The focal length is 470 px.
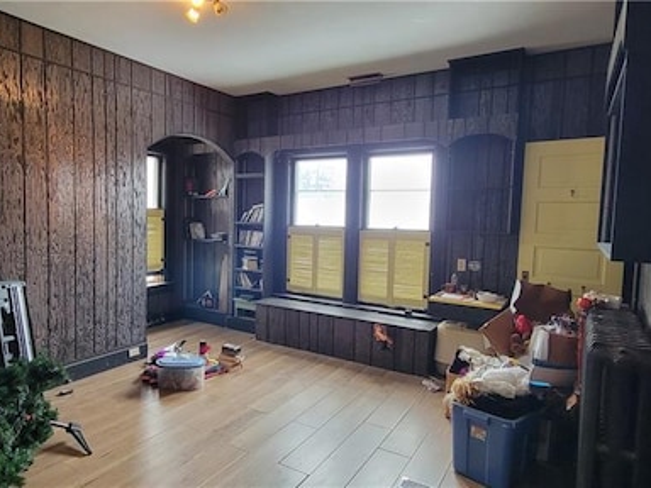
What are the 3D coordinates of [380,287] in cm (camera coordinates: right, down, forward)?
(51, 42, 468)

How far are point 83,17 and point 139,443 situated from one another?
2.76 metres

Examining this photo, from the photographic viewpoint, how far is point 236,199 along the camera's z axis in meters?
5.33

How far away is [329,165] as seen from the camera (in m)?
4.94

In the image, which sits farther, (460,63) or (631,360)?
(460,63)

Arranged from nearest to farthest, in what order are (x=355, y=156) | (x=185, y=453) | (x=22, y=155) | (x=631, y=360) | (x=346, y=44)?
(x=631, y=360) → (x=185, y=453) → (x=22, y=155) → (x=346, y=44) → (x=355, y=156)

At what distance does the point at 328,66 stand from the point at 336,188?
124cm

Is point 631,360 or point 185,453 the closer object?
point 631,360

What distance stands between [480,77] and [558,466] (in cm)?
299

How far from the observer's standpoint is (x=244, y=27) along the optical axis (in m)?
3.25

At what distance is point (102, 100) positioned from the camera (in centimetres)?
363

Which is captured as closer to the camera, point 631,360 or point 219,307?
point 631,360

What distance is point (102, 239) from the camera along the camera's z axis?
372cm

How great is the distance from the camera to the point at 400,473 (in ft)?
8.28

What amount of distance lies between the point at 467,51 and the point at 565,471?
301 centimetres

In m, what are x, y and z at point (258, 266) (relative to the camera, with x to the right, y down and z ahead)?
(-0.78, 0.26, 5.28)

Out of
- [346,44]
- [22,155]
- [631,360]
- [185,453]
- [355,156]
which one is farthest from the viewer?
[355,156]

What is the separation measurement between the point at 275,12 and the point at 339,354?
2.90 meters

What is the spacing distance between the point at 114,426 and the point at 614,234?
2.77 metres

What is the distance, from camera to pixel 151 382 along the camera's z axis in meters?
3.52

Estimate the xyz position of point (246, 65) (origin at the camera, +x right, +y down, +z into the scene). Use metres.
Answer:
(-0.70, -1.56, 4.06)

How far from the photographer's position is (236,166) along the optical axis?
17.3 feet

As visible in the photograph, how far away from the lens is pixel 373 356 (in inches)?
167
